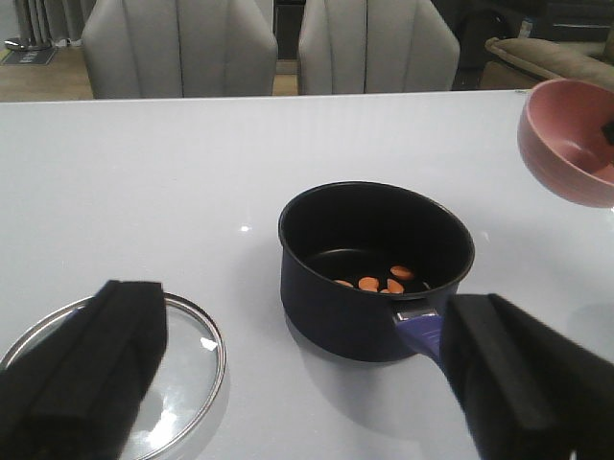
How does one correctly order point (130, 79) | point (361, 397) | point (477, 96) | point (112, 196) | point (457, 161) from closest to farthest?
point (361, 397) → point (112, 196) → point (457, 161) → point (477, 96) → point (130, 79)

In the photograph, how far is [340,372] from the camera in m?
0.396

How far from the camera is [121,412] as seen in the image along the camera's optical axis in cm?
8.1

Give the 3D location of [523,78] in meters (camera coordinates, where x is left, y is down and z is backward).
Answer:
(-0.784, -0.475, -1.724)

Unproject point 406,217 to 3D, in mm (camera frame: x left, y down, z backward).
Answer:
(-101, 9, -483)

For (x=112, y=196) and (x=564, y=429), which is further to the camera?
(x=112, y=196)

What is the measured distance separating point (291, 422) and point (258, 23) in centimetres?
112.4

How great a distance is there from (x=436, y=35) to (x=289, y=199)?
962 millimetres

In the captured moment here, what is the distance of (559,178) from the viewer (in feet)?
1.274

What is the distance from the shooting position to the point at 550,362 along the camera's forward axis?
7.7 centimetres

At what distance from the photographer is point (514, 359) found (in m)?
0.083

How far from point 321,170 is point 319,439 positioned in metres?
0.422

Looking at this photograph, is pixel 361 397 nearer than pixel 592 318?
Yes

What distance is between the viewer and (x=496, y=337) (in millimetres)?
88

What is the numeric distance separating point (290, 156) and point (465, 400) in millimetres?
653

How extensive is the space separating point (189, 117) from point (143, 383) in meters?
0.786

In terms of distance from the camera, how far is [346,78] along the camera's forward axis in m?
1.411

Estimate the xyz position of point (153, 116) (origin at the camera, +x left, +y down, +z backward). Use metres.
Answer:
(0.268, -0.161, -0.824)

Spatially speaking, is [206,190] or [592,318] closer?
[592,318]

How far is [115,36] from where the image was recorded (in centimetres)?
118.9

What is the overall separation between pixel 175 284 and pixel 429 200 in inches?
10.45

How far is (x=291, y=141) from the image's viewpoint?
0.781 metres

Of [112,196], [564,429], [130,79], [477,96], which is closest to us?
[564,429]
